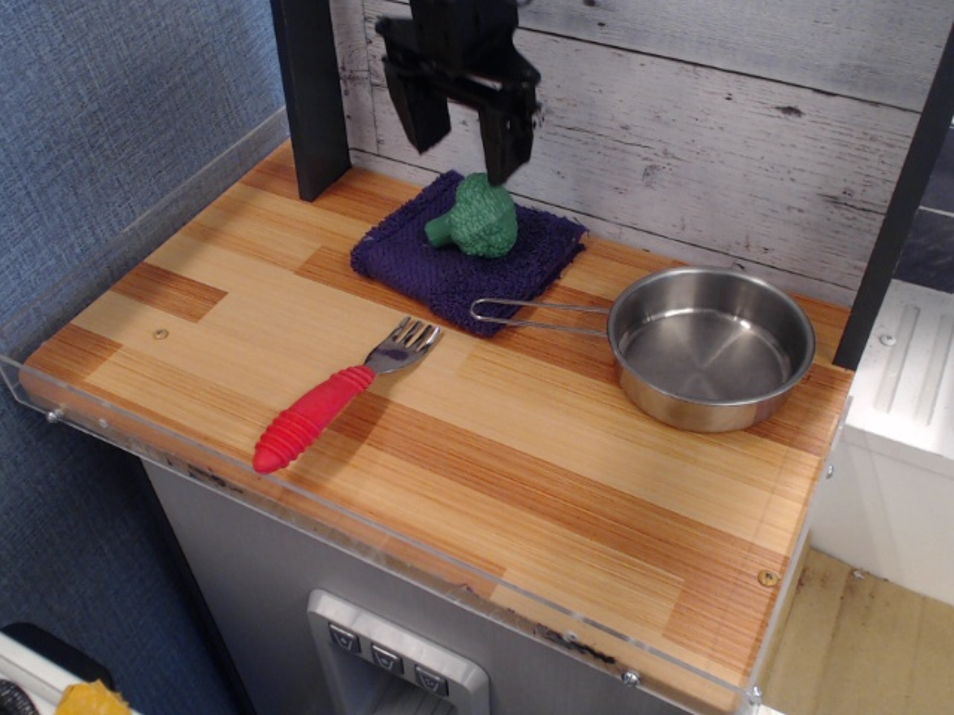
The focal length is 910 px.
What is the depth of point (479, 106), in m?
0.450
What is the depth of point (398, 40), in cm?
45.4
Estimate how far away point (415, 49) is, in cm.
44.6
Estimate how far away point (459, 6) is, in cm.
41.3
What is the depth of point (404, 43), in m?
0.451
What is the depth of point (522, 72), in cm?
42.1
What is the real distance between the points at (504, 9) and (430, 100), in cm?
7.0
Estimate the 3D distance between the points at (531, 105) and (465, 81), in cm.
4.4
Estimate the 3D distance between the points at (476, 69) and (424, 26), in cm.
3.2
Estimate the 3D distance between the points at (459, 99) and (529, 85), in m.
0.051
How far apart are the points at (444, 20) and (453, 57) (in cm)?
1.9
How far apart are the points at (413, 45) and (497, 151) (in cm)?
6.7
